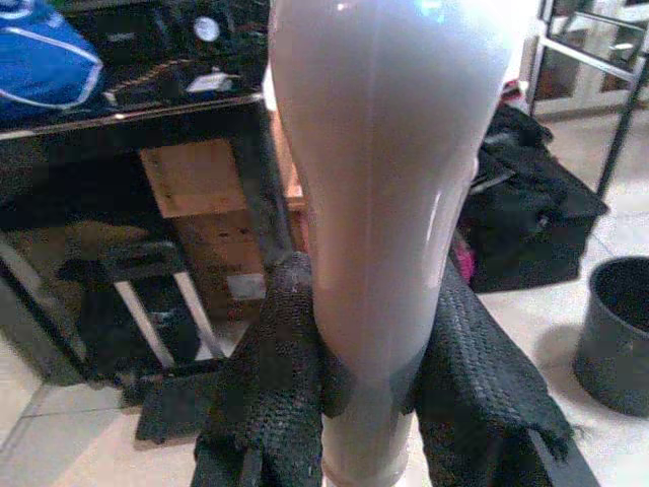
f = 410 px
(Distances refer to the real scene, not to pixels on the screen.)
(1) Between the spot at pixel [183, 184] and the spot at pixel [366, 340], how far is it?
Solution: 0.876 m
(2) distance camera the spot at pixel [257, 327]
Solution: 0.066 m
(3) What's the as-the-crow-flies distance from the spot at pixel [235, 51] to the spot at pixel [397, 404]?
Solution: 1.029 m
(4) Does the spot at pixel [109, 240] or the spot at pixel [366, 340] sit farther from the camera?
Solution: the spot at pixel [109, 240]
